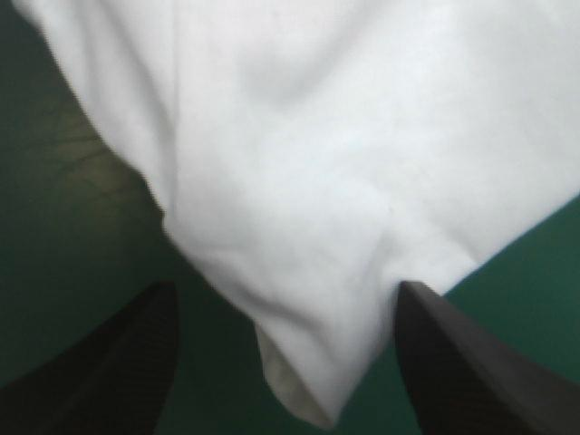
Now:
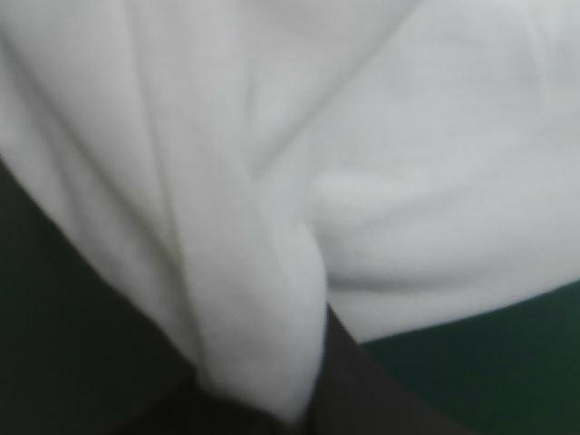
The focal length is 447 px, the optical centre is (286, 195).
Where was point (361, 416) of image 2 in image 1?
on the gripper
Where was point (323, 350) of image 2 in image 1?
on the gripper
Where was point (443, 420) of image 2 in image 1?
on the gripper
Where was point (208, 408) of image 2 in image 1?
on the gripper
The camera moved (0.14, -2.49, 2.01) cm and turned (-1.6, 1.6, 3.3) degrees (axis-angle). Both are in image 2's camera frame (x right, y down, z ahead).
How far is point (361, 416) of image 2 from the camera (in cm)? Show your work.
Same point in image 1: it moves with the camera, so can't triangulate
Estimated depth ~ 6.2 cm
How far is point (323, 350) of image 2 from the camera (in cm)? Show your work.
Same point in image 1: it moves with the camera, so can't triangulate
Estimated depth ~ 8.2 cm
